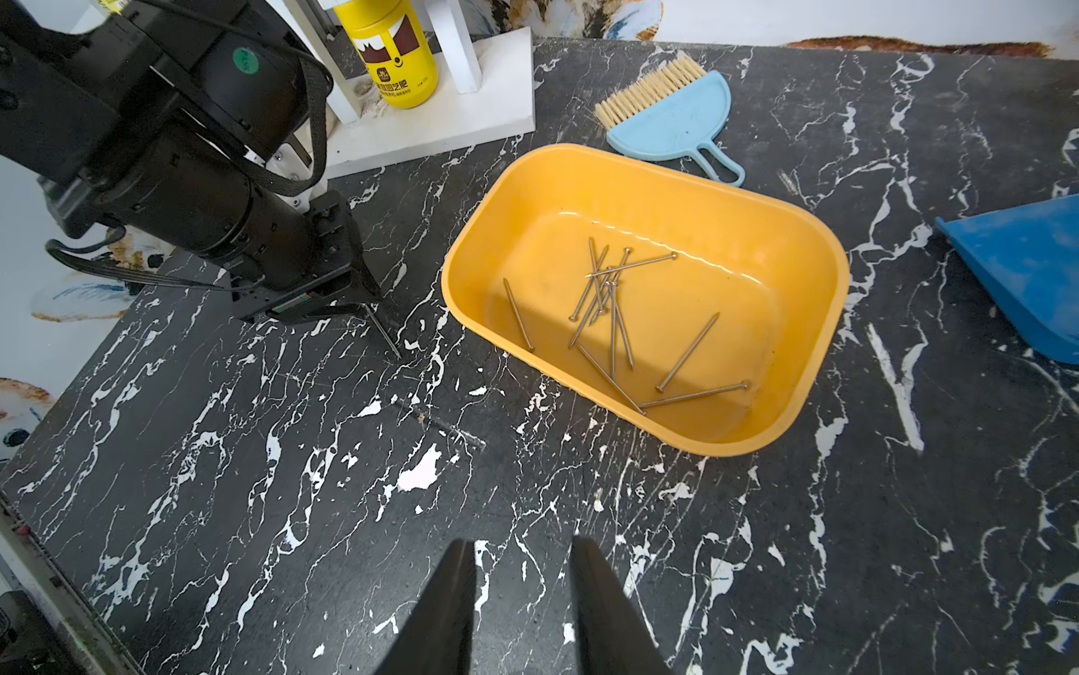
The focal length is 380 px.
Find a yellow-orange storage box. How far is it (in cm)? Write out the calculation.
Location: (788, 293)
Opposite edges: (482, 200), (818, 368)
Size in pixels = sqrt((818 - 482)**2 + (368 - 200)**2) = 376 px
Real size ~ 24.9 cm
Depth = focal length * real size / size in pixels = 380 * 24.9 / 376 = 25.2 cm
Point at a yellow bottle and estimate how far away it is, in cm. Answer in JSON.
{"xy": [403, 52], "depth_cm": 40.1}
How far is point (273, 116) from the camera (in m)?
0.21
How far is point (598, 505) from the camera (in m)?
0.26
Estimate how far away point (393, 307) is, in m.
0.37
